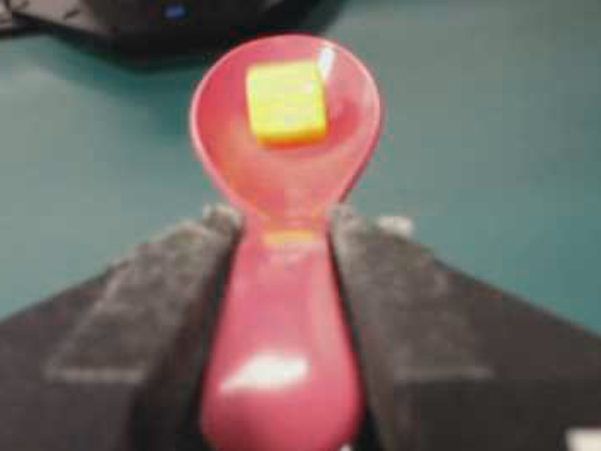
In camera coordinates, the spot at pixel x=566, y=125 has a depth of 53.5 centimetres.
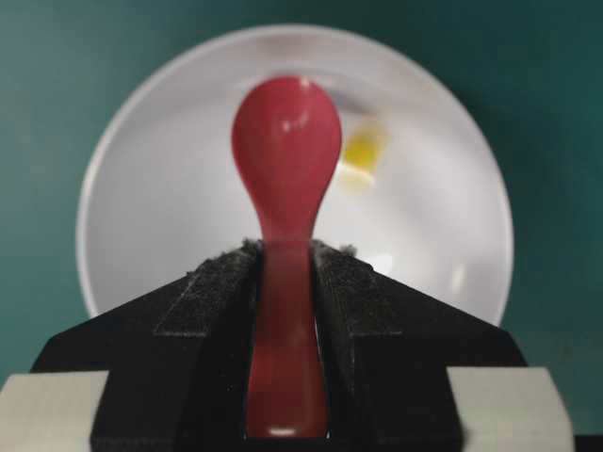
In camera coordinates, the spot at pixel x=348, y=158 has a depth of 27.0 centimetres.
